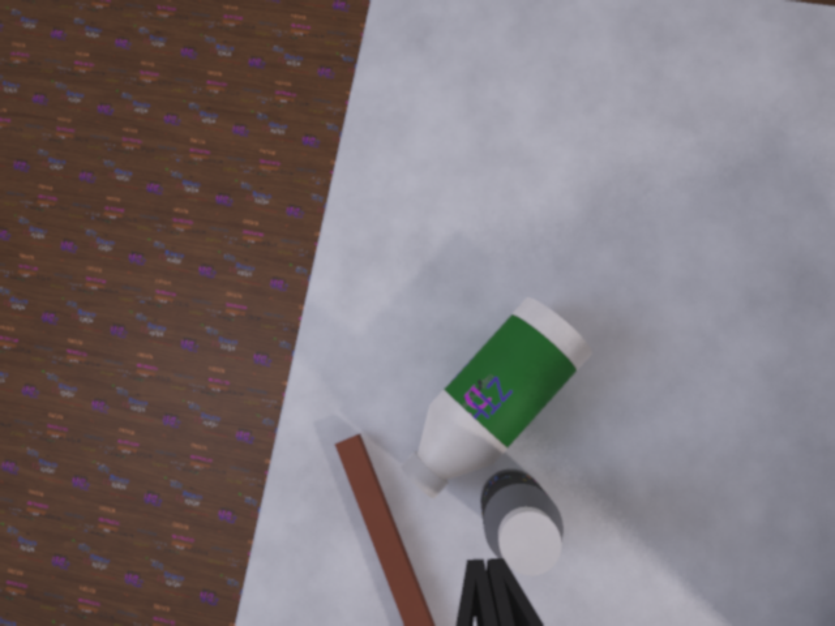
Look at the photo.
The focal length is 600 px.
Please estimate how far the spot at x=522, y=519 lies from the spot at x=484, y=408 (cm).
8.2
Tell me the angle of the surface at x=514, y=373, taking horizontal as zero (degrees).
3
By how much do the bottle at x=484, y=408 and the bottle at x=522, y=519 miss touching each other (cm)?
0.9
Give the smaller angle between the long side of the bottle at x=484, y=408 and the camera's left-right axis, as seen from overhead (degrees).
47
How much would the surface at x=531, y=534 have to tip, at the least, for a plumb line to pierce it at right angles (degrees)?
0
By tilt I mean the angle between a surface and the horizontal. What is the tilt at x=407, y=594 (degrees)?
0
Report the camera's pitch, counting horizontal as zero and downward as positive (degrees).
81
